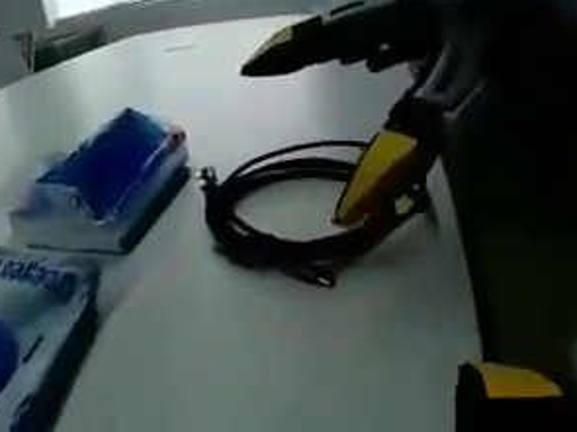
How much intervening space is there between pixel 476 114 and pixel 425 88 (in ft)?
0.09

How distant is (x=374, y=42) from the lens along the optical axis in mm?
255

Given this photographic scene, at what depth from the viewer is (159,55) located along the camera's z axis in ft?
3.08

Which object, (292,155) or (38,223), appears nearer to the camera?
(38,223)

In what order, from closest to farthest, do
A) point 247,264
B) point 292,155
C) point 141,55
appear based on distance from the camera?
point 247,264, point 292,155, point 141,55

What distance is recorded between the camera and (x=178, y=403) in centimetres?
15.8

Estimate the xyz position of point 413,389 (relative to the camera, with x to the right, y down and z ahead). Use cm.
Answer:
(5.3, 7.2, 15.6)

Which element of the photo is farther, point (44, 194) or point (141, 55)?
point (141, 55)

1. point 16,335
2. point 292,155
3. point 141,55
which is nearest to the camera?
point 16,335

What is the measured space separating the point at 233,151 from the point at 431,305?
9.50 inches

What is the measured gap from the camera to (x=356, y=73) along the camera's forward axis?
58.2 cm

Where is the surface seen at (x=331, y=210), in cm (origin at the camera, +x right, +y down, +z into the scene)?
(2.9, -0.4, 27.8)

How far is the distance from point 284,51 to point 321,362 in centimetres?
20.0

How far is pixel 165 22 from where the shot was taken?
2168 millimetres

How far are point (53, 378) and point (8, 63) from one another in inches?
73.64

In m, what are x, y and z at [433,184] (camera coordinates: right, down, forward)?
(0.107, -0.021, 0.292)

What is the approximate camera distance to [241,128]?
1.406 ft

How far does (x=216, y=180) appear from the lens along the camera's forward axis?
300 mm

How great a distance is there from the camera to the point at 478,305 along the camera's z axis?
0.630 feet

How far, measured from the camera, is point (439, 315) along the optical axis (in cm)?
18.9

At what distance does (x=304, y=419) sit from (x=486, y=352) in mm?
87

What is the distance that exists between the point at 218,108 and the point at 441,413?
0.44 m
